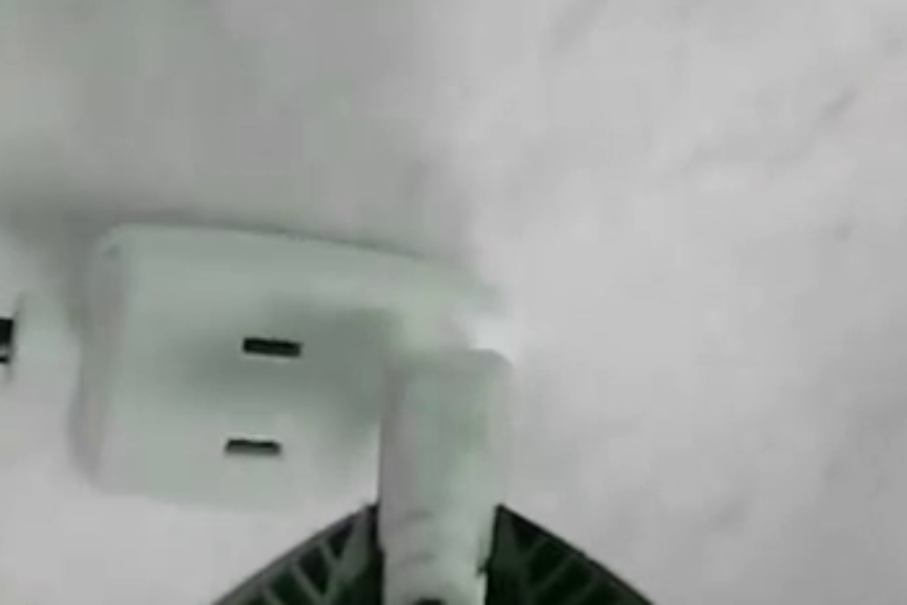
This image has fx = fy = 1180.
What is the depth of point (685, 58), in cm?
16.1
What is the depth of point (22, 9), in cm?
14.1
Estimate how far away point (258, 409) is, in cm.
16.0
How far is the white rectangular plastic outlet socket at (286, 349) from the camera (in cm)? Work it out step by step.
Actual span ≈ 3.8 cm
Edge pixels: (273, 504), (297, 238)
Span in pixels = sqrt((297 - 273)^2 + (504 - 238)^2) = 267 px
Depth = focal length * actual span / span in pixels = 1180 * 3.8 / 267 = 16.8 cm
